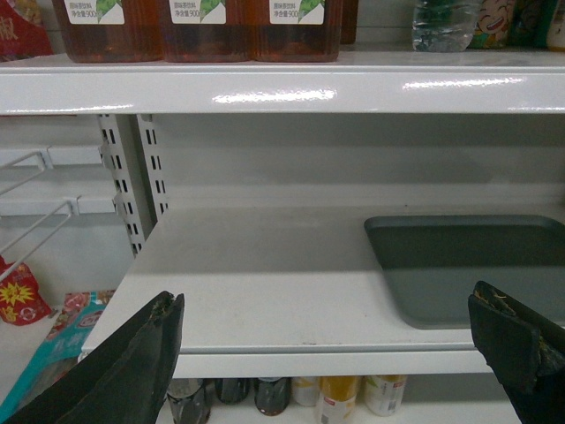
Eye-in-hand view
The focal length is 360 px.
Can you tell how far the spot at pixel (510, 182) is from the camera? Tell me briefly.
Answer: Looks like 0.672 m.
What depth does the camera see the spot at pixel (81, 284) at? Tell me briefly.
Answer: Roughly 0.743 m from the viewpoint.
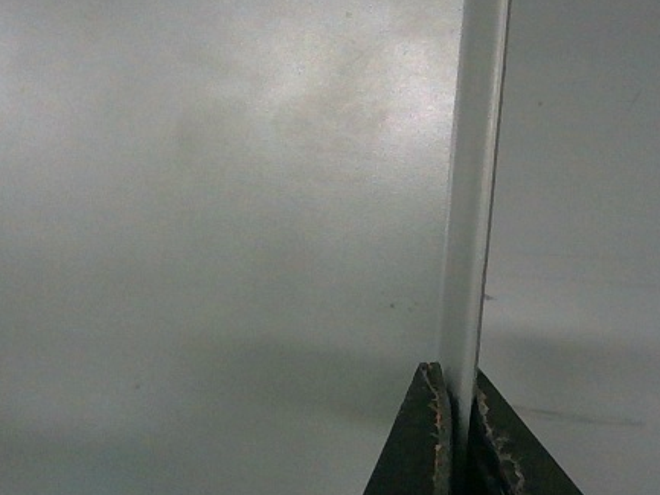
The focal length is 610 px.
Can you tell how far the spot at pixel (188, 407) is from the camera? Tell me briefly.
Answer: Looks like 0.127 m.
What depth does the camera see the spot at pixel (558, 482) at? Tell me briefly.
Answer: Roughly 0.069 m from the viewpoint.
